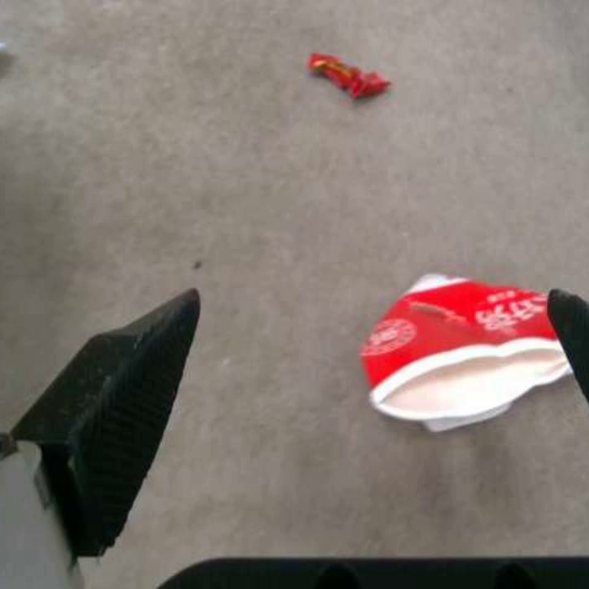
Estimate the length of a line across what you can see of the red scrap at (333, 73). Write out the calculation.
Actual size ~ 7.5 cm
Edge pixels: (308, 63), (381, 92)
Size in the image = sqrt((381 - 308)**2 + (92 - 63)**2) = 79 px
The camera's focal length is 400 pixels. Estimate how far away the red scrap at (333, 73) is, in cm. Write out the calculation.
Depth = focal length * actual size / size in the image = 400 * 7.5 / 79 = 38.0 cm
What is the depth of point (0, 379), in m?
0.239
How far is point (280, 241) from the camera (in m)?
0.307
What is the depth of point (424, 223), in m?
0.334
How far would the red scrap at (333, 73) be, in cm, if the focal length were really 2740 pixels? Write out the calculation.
Depth = focal length * actual size / size in the image = 2740 * 7.5 / 79 = 260.1 cm
